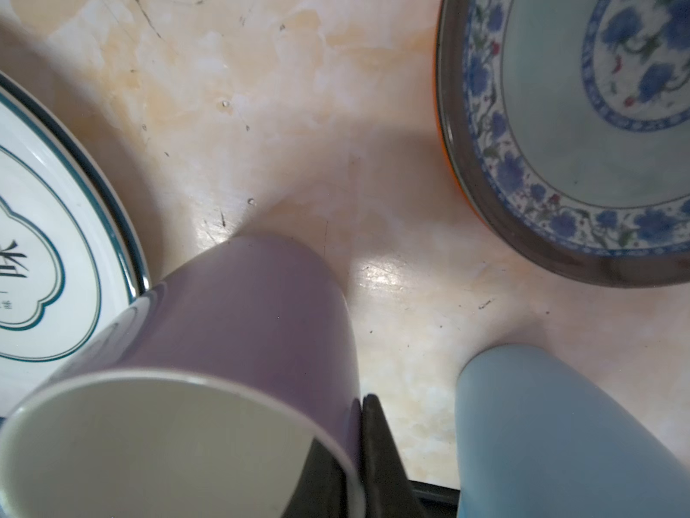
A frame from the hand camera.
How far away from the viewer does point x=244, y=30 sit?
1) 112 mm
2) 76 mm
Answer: 1
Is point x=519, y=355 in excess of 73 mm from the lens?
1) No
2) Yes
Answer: 2
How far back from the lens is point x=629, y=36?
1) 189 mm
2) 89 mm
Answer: 2
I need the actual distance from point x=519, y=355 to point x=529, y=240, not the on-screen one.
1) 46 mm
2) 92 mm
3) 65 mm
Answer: 3
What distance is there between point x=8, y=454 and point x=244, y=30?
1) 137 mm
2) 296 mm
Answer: 1
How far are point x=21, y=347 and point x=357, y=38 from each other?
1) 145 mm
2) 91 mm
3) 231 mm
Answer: 3
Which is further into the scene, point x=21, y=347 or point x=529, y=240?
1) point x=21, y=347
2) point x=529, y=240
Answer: 1
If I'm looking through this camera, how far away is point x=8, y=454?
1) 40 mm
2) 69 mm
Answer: 2
